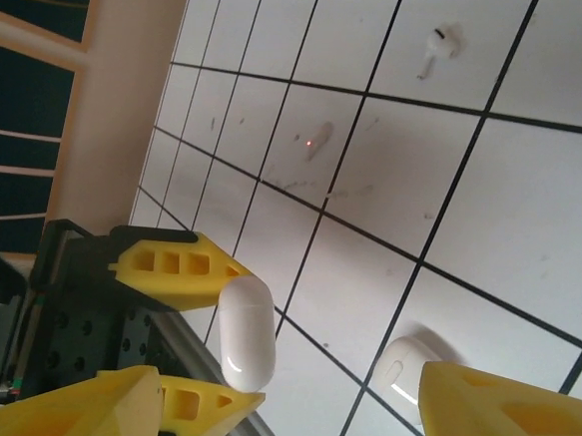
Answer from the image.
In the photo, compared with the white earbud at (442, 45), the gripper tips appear lower.
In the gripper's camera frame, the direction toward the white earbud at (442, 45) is up.
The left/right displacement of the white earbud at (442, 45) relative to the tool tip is 10.7 centimeters to the right.
